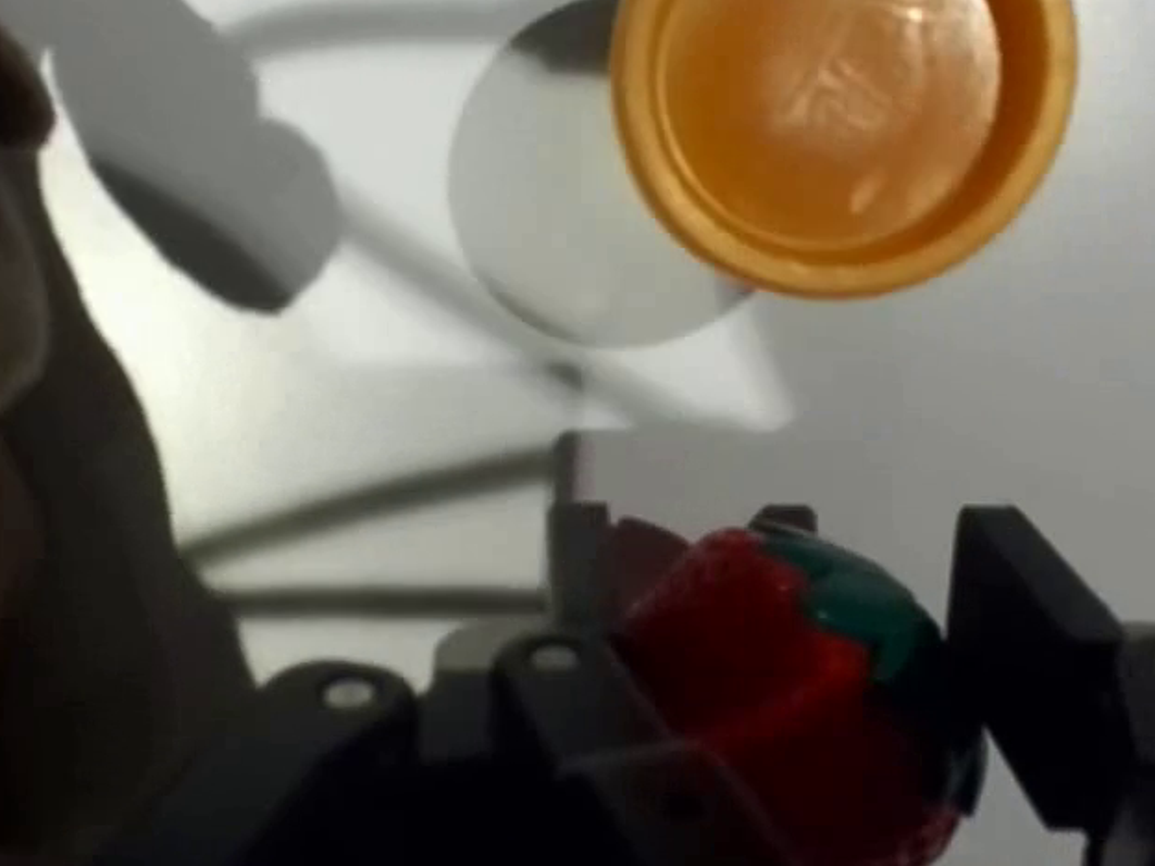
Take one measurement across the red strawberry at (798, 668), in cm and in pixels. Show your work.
Real span ≈ 4.2 cm
Edges: (688, 549), (951, 833)
Span in pixels = √((951 - 688)² + (833 - 549)²) = 387 px
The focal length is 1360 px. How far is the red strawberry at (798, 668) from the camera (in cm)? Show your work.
Distance from the camera = focal length · real span / span in pixels = 1360 · 4.2 / 387 = 14.8 cm
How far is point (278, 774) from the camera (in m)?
0.11
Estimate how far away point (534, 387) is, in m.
0.21
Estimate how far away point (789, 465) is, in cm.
21.1
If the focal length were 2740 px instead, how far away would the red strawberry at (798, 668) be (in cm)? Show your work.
Distance from the camera = focal length · real span / span in pixels = 2740 · 4.2 / 387 = 29.7 cm
